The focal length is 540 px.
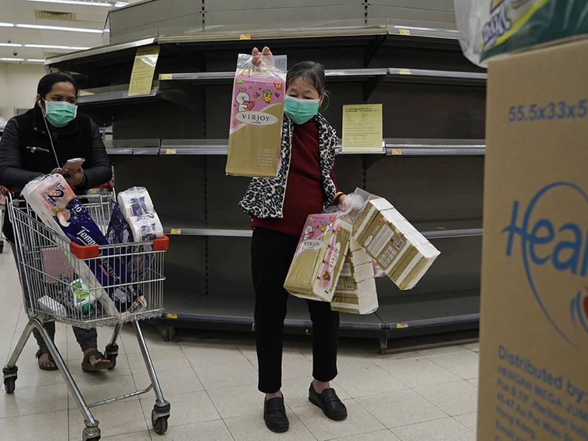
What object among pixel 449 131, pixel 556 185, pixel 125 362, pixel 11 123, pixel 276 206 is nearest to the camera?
pixel 556 185

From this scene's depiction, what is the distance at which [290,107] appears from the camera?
2085 millimetres

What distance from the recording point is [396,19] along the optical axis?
10.5 feet

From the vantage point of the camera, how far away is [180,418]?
91.6 inches

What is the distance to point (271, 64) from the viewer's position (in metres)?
1.83

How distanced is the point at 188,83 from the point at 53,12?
8123 millimetres

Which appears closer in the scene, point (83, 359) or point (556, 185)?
point (556, 185)

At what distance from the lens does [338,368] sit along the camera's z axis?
2.89 metres

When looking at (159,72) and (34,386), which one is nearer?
(34,386)

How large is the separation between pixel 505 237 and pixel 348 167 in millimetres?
2899

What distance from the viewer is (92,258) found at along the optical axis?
1.93m

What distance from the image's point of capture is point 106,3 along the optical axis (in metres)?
9.42

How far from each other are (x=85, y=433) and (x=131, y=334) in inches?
57.4

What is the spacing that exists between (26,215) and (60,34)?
37.6 ft

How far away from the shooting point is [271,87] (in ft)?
5.77

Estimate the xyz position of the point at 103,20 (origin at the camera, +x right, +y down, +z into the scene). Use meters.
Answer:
(-3.68, -3.86, 10.52)

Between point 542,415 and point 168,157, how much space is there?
354 cm

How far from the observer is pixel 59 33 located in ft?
38.6

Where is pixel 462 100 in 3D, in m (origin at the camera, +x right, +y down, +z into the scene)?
(1.16, -0.83, 3.72)

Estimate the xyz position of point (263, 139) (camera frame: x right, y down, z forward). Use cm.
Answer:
(-10, -26, 176)

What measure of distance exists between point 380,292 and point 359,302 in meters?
1.63

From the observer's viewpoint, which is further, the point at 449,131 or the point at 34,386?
the point at 449,131

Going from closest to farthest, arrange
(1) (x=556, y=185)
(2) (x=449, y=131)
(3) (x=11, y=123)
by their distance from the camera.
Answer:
(1) (x=556, y=185)
(3) (x=11, y=123)
(2) (x=449, y=131)
